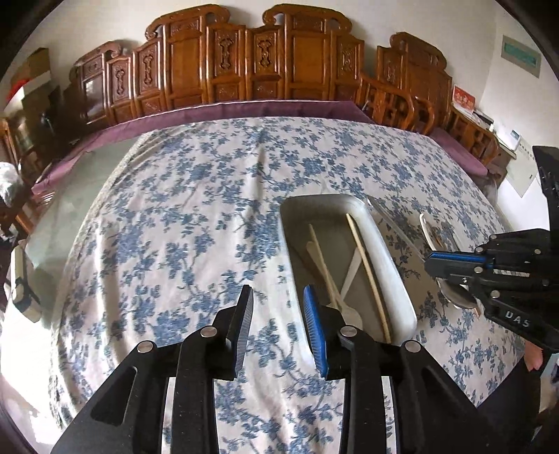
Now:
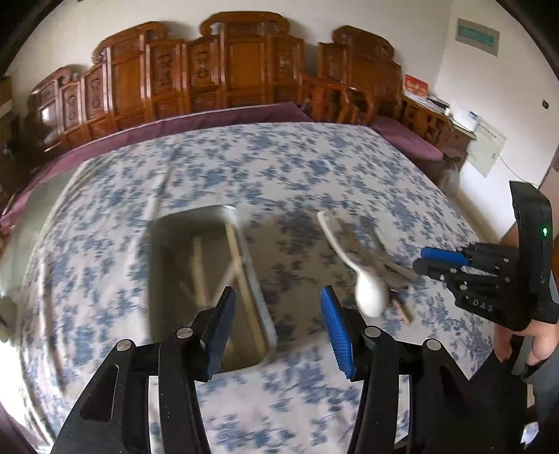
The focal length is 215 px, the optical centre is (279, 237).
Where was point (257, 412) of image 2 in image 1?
hidden
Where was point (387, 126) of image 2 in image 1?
[440, 137]
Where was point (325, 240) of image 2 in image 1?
[422, 240]
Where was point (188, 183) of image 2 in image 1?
[286, 168]
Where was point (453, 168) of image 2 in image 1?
[493, 184]
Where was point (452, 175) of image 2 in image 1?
[491, 191]
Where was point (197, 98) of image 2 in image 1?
[259, 86]
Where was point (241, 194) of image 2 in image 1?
[345, 187]
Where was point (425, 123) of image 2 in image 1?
[473, 137]
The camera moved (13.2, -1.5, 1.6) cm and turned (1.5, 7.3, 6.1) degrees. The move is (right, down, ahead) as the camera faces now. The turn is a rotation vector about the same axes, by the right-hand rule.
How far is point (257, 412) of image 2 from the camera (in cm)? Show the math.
Same point in image 1: hidden, so can't triangulate
Depth ≈ 17.1 cm
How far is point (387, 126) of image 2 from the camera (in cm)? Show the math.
Same point in image 1: (440, 137)
Lens distortion: too large to triangulate
Depth ≈ 103.2 cm
